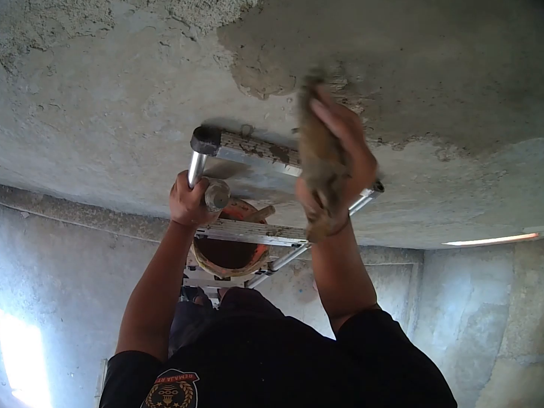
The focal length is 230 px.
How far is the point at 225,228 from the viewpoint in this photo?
0.604 meters

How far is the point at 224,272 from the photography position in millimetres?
649

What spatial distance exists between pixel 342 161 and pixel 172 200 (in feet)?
1.221

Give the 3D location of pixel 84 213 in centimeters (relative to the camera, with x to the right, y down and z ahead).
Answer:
(-155.2, 6.6, 144.3)

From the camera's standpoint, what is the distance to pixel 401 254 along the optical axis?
2.930 meters

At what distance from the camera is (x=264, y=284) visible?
2.043m

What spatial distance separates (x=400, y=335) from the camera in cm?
31.7

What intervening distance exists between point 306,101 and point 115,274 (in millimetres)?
2092

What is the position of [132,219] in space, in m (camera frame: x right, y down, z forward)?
(-1.124, 0.121, 1.623)

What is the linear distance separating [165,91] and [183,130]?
0.368 ft

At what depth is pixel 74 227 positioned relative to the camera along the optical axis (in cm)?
141.0

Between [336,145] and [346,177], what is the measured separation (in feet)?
0.100

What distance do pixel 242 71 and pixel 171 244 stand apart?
1.158 feet

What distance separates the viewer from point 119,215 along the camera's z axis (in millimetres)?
1580

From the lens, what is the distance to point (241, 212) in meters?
0.853

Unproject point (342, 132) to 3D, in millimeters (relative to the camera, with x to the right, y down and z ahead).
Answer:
(61, -62, 187)

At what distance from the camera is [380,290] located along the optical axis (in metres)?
2.899

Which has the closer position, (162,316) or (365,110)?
(365,110)

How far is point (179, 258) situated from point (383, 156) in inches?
17.32
